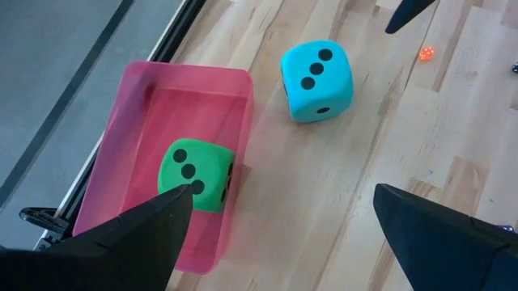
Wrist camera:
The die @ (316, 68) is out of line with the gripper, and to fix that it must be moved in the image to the left.
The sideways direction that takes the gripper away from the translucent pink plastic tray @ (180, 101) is right.
